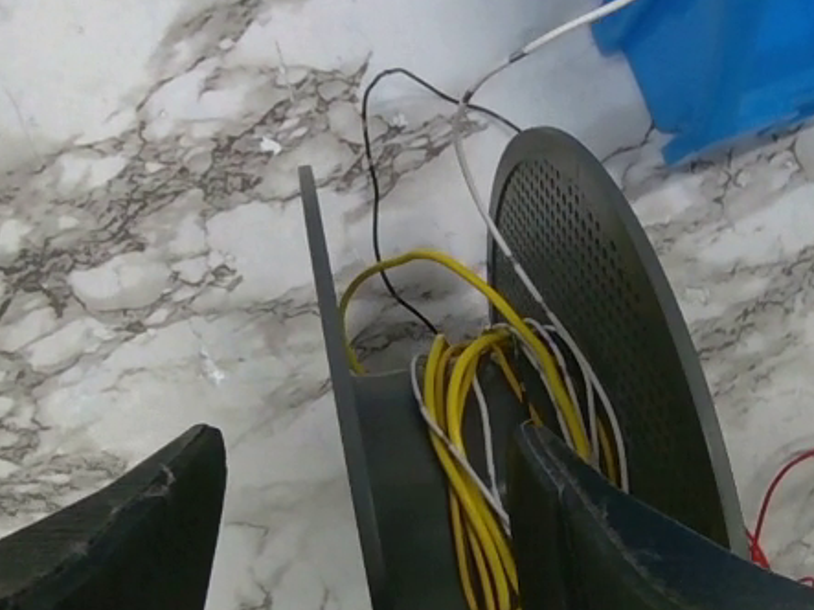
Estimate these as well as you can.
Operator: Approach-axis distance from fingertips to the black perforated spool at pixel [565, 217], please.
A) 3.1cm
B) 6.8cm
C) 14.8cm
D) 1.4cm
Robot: B) 6.8cm
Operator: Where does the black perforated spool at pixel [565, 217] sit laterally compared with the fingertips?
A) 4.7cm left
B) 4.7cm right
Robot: B) 4.7cm right
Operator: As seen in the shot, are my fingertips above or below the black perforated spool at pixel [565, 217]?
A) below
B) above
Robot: A) below
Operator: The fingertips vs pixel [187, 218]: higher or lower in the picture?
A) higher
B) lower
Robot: B) lower
